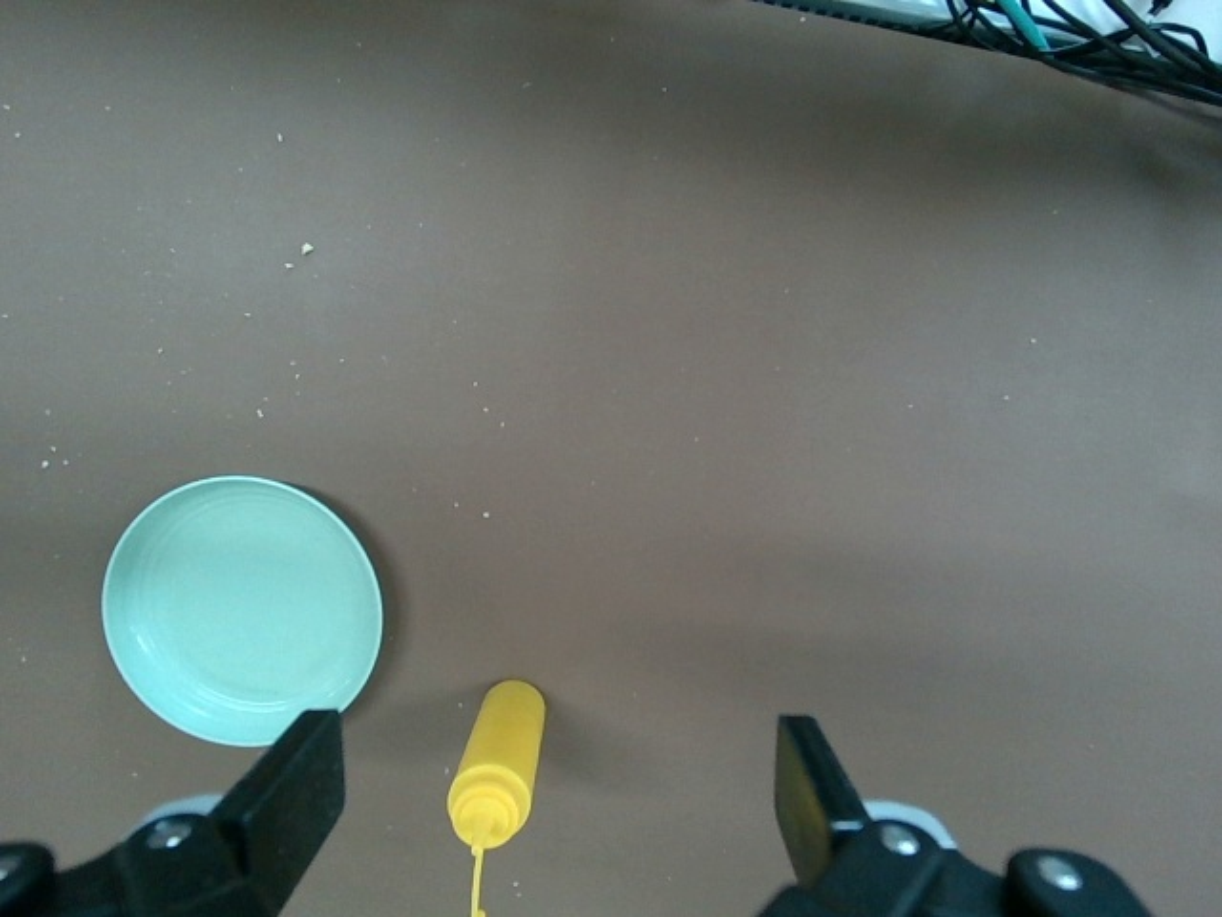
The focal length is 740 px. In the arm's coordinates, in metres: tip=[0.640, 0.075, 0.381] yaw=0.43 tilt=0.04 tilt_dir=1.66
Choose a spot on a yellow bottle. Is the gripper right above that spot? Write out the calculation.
Yellow bottle: pixel (501, 761)
Going straight down, the gripper lands at: (589, 504)
Gap right in the image ≈ -0.052 m
Gap up in the image ≈ -0.136 m
Image right, in the arm's axes = (cos(yaw), sin(yaw)) = (cos(0.43), sin(0.43)) = (0.909, 0.417)
Image up, in the arm's axes = (-sin(yaw), cos(yaw)) = (-0.417, 0.909)
Move = gap right × image right + gap up × image up = -0.052 × (0.909, 0.417) + (-0.136) × (-0.417, 0.909) = (0.009, -0.145) m
Target = tip + move = (0.640, 0.075) + (0.009, -0.145) = (0.649, -0.070) m
Length of the move = √(0.009² + (-0.145)²) = 0.145 m
Lined up (within 0.02 m)? 0.145 ≥ 0.02, so no
